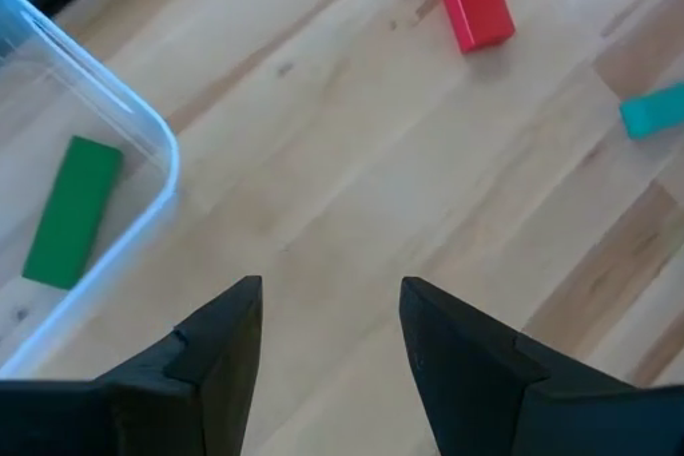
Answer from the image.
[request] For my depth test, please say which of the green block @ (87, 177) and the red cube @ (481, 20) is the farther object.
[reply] The red cube sits farther back.
